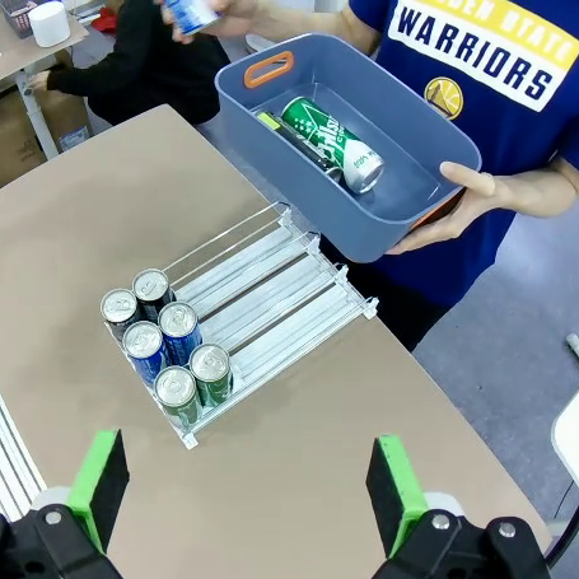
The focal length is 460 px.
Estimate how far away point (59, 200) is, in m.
0.86
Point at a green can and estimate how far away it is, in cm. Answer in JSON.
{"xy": [340, 146], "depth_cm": 48.1}
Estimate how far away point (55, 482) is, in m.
0.63
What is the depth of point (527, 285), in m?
1.83
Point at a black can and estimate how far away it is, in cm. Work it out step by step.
Position in the image: (154, 293)
Edges: (139, 301), (170, 287)
Apparent size = sqrt((170 - 139)**2 + (301 - 287)**2) = 34 px
Physical size ~ 4.8 cm
Distance from the camera = focal length * physical size / apparent size = 460 * 4.8 / 34 = 64.9 cm
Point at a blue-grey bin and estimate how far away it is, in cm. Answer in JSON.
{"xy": [314, 66], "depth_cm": 55.1}
